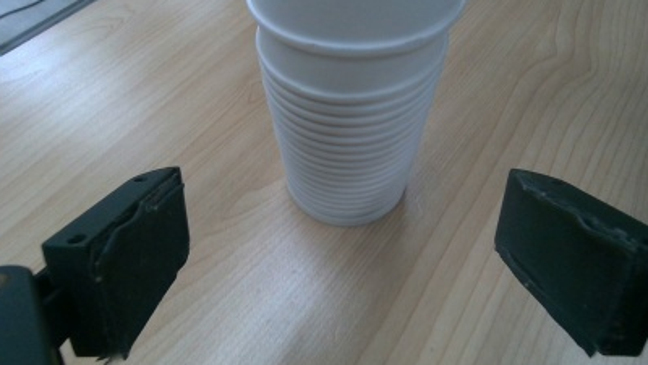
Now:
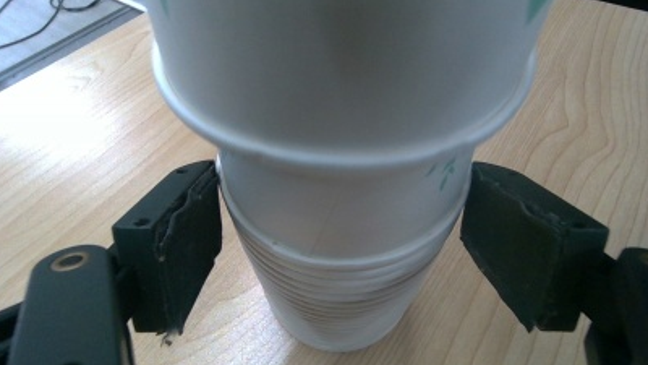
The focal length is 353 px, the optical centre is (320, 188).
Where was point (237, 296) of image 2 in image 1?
[264, 186]
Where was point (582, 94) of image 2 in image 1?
[572, 28]
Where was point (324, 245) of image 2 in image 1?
[337, 82]
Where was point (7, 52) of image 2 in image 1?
[20, 16]
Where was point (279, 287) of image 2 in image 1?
[302, 141]
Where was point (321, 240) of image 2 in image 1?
[335, 77]
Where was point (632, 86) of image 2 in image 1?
[621, 20]
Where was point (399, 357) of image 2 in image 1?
[396, 230]
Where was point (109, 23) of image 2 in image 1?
out of view
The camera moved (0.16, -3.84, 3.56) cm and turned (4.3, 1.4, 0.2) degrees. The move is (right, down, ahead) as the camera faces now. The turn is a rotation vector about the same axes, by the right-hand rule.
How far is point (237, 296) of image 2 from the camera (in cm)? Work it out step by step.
Same point in image 1: (264, 186)
Lens distortion: small
Without the rotation = (264, 186) rotated by (-4.3, -1.4, -0.2) degrees = (255, 213)
Shift in y = 213 - 296 = -83 px
Pixels from centre = 213 - 188 = 25 px
Depth = (focal length · move down - pixels from centre · move ahead) / shift = (353 · (-3.84) - 25 · 3.56) / (-83) = (-1355.52 - 89) / (-83) = -1444.52 / (-83) = 17.4 cm
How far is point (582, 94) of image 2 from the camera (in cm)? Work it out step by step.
Same point in image 1: (572, 28)
Lens distortion: small
Without the rotation = (572, 28) rotated by (-4.3, -1.4, -0.2) degrees = (551, 60)
Shift in y = 60 - 94 = -34 px
Pixels from centre = 60 - 188 = -128 px
Depth = (focal length · move down - pixels from centre · move ahead) / shift = (353 · (-3.84) - (-128) · 3.56) / (-34) = (-1355.52 - (-455.68)) / (-34) = -899.84 / (-34) = 26.5 cm
